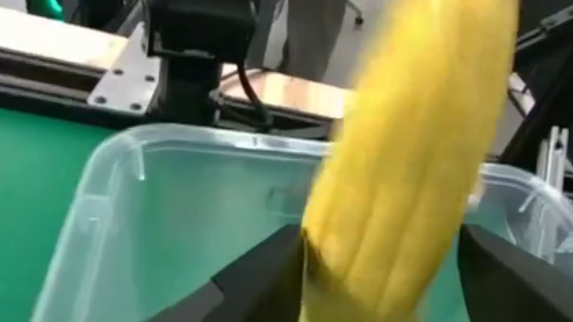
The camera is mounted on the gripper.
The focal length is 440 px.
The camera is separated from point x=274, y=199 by 245 mm.
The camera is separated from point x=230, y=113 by 447 mm.
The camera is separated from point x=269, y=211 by 250 mm.
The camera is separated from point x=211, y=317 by 64 mm.
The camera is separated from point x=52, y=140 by 414 mm.
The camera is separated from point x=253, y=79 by 564 mm.
